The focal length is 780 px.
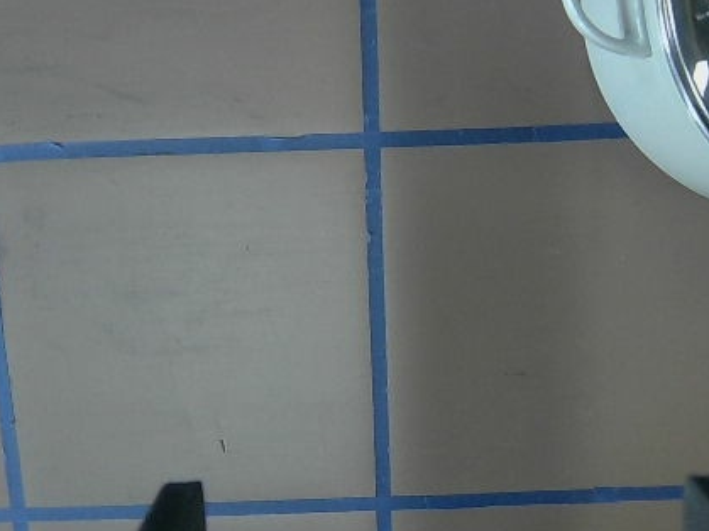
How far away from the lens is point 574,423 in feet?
1.662

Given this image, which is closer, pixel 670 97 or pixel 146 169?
pixel 670 97

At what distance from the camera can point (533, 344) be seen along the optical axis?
49.5 centimetres

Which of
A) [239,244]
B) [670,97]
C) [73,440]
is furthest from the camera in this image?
[73,440]

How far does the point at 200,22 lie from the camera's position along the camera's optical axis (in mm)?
454

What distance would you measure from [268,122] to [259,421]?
0.192m

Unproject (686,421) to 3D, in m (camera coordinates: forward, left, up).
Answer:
(0.504, -0.213, -0.100)

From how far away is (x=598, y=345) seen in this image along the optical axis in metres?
0.494

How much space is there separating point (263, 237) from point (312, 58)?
0.113 meters

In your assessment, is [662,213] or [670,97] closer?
[670,97]

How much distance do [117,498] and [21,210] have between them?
7.77 inches

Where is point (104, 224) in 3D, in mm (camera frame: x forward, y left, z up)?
(485, 154, 26)

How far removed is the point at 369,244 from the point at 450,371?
0.318 ft

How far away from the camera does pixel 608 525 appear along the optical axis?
1.715 ft

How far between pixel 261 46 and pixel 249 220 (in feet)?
0.345

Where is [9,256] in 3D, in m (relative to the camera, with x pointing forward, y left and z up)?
(0.492, 0.214, 0.006)

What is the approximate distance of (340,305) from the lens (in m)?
0.493

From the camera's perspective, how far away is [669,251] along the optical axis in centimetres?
47.7

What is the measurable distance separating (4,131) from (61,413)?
0.598 feet

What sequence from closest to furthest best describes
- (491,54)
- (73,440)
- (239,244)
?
1. (491,54)
2. (239,244)
3. (73,440)

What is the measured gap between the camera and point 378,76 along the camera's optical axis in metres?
0.458

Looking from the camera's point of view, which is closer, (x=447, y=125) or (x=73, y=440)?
(x=447, y=125)

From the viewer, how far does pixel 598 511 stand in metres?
0.521
